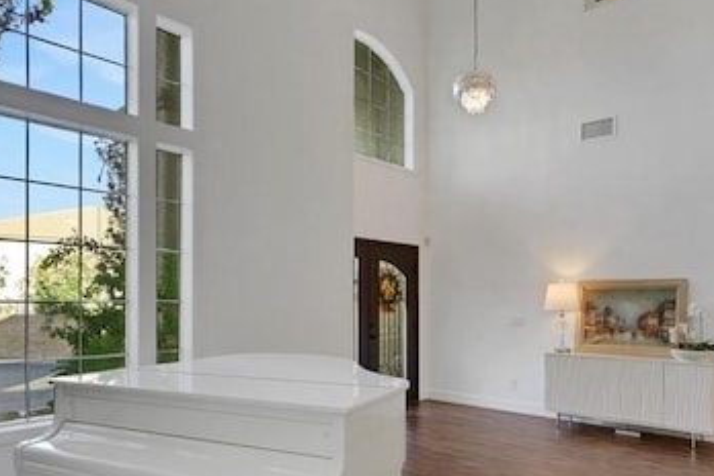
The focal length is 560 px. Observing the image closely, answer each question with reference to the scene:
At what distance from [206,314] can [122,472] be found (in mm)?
1993

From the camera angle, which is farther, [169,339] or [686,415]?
[686,415]

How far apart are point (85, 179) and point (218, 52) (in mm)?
1312

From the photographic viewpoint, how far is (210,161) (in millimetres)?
4010

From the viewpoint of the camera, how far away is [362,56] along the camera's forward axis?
6.99 metres

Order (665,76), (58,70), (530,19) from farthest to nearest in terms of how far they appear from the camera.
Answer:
(530,19) → (665,76) → (58,70)

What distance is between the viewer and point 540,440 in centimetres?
495

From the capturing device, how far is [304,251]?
455cm

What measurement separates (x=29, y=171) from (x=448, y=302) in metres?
4.92

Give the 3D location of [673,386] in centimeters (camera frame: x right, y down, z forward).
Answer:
(287, 135, 475)

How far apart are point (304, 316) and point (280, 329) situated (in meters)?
0.26

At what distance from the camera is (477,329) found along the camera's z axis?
669 centimetres

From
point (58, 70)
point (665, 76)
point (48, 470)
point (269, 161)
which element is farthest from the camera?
point (665, 76)

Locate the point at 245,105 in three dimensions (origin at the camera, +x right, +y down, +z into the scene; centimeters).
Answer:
(-80, -94, 427)

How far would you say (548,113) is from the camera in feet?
20.7

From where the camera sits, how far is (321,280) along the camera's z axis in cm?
467

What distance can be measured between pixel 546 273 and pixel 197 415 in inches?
196

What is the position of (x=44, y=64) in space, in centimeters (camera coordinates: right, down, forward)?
(-177, -96, 342)

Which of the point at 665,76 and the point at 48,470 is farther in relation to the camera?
the point at 665,76

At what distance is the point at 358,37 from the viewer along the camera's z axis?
6904 mm

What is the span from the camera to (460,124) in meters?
7.14

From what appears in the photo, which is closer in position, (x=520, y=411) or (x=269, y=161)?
(x=269, y=161)

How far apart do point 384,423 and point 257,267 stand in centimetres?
247
